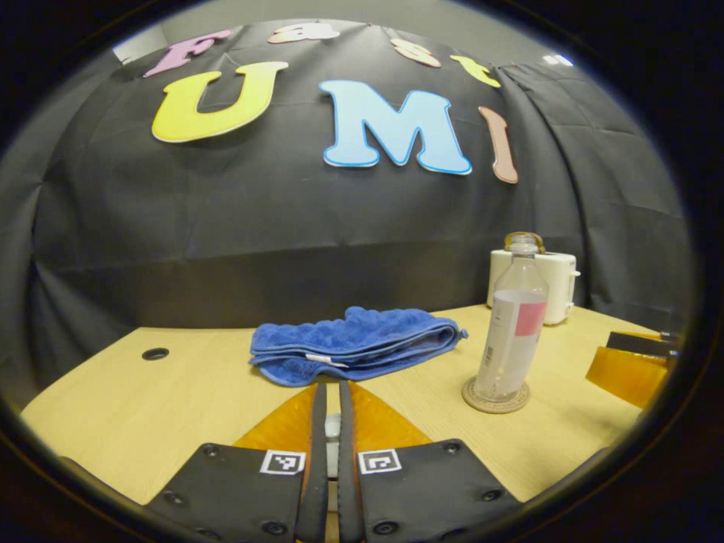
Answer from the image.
Quick one: how much further out is point (337, 235) than the pale wooden table at (149, 409)? Give it in metres.
About 0.322 m
Can you tell me which is farther away, point (165, 337) or the round coaster at (496, 400)?
Point (165, 337)
is the camera less than 0.2 m away from the folded blue towel at (353, 342)
(Y/N)
N
